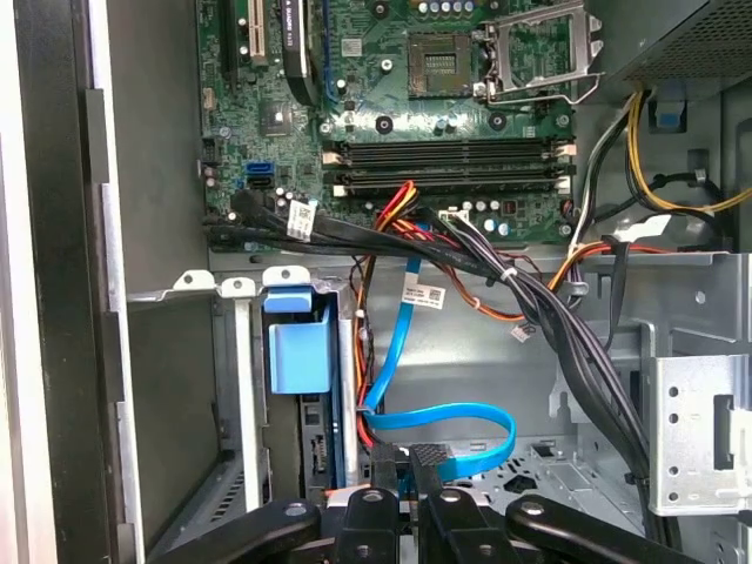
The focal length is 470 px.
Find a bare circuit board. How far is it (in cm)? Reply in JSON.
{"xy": [395, 116], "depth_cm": 30.7}
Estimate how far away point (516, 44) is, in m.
0.30
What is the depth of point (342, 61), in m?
0.30
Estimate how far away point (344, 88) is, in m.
0.30
